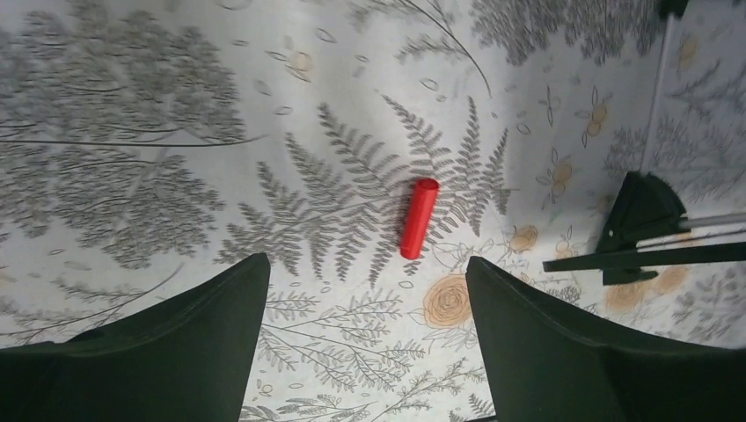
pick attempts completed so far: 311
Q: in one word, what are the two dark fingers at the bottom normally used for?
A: grasping
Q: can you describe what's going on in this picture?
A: the camera looks down past two dark gripper fingers at a pale surface printed with ferns, leaves and flowers. a small red cylinder lies on the surface, just beyond the fingertips. on the right there's a dark green and black object with some thin rods sticking out.
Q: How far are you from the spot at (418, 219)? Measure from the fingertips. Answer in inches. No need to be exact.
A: 2 in
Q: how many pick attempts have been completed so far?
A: 311 pick attempts have been completed so far.
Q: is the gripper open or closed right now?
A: it's open
